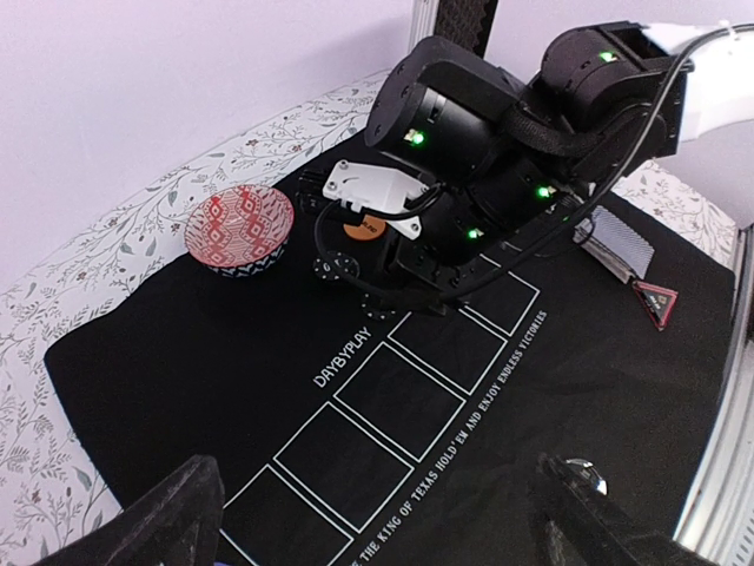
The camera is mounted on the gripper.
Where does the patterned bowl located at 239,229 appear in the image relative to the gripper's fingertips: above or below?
above
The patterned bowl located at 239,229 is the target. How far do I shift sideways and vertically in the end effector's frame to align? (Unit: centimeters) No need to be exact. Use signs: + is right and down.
[-15, 5]
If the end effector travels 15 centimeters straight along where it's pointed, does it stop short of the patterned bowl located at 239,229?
yes
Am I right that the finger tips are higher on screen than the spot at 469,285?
no
